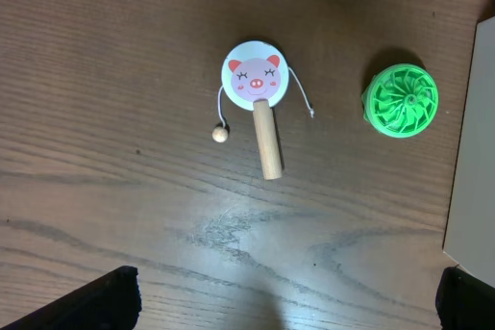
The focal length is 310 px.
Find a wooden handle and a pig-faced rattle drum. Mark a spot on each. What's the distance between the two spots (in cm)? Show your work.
Wooden handle: at (263, 112), depth ≈ 23.1 cm
Pig-faced rattle drum: at (255, 68), depth ≈ 22.8 cm
Difference in the image plane ≈ 3.2 cm
Depth difference = 23.1 − 22.8 = 0.3 cm
Distance = √(difference in the image plane² + depth difference²) = √(3.2² + 0.3²) = 3.2 cm
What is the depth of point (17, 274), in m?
0.26
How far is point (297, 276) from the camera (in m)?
0.27
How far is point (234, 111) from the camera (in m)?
0.24
